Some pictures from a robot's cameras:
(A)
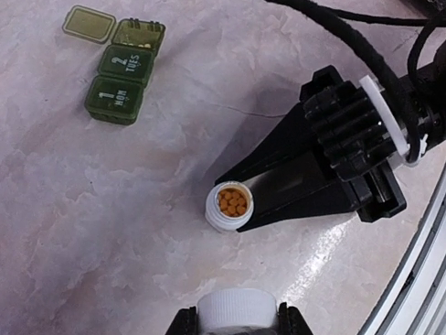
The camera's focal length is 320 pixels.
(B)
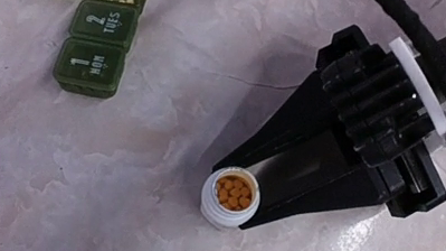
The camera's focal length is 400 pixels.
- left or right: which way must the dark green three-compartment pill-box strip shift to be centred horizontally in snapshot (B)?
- right
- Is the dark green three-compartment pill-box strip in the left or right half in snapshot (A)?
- left
